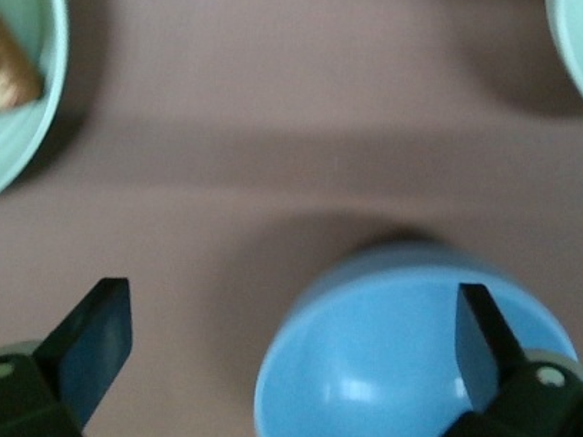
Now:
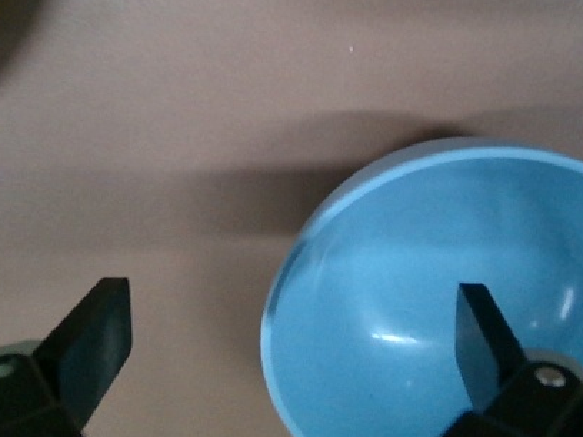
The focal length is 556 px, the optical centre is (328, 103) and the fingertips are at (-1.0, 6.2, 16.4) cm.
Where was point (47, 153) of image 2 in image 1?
[87, 231]
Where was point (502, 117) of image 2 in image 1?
[455, 221]
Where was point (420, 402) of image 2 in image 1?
out of view
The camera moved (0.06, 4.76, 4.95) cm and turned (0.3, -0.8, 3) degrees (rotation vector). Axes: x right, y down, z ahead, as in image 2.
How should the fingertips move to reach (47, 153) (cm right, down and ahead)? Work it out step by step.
In image 1: (87, 231)
Lens distortion: small
With the camera's turn undone = (87, 231) rotated by (-0.3, 0.8, -3) degrees = (103, 245)
Disparity in y = 245 - 153 = 92 px
Pixels from centre = 245 - 103 = 142 px
Depth = (focal length * move down - pixels from centre * move ahead) / disparity = (556 * 4.76 - 142 * 4.95) / 92 = (2646.56 - 702.9) / 92 = 1943.66 / 92 = 21.1 cm
Right of the camera = (x - centre x) * depth / focal length = (47 - 328) * 21.1 / 556 = -10.7 cm
Down from the camera = (y - centre y) * depth / focal length = (153 - 103) * 21.1 / 556 = 1.9 cm
Offset = (right, down, depth) - fingertips = (-10.7, 1.9, 21.1) - (-1.0, 6.2, 16.4) = (-9.7, -4.3, 4.7) cm
Would the fingertips close on that exact spot? no
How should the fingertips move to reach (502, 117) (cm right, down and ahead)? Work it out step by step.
In image 1: (455, 221)
Lens distortion: small
With the camera's turn undone = (455, 221) rotated by (-0.3, 0.8, -3) degrees = (469, 217)
Disparity in y = 217 - 117 = 100 px
Pixels from centre = 217 - 103 = 114 px
Depth = (focal length * move down - pixels from centre * move ahead) / disparity = (556 * 4.76 - 114 * 4.95) / 100 = (2646.56 - 564.3) / 100 = 2082.26 / 100 = 20.8 cm
Right of the camera = (x - centre x) * depth / focal length = (502 - 328) * 20.8 / 556 = 6.5 cm
Down from the camera = (y - centre y) * depth / focal length = (117 - 103) * 20.8 / 556 = 0.5 cm
Offset = (right, down, depth) - fingertips = (6.5, 0.5, 20.8) - (-1.0, 6.2, 16.4) = (7.5, -5.7, 4.4) cm
Would the fingertips close on that exact spot? no
